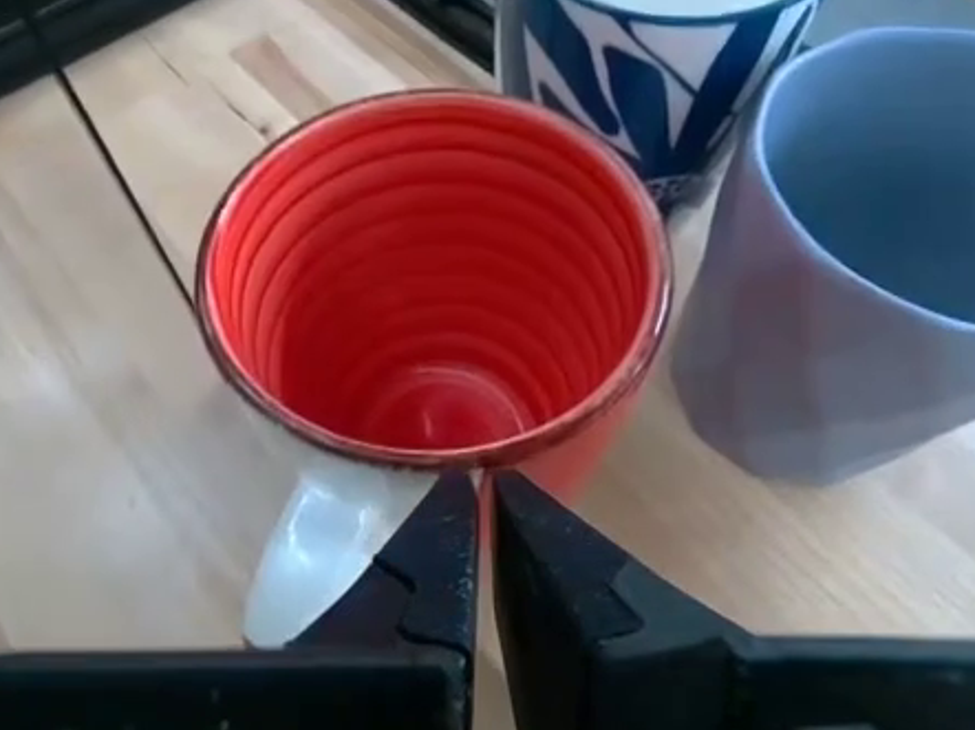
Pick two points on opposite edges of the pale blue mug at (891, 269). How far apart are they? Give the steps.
True size ≈ 10.5 cm
Opposite edges: (891, 29), (891, 459)
Size in pixels = 459 - 29 = 430 px
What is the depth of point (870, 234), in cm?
21.2
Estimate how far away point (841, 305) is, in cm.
14.1
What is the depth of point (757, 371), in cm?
18.0
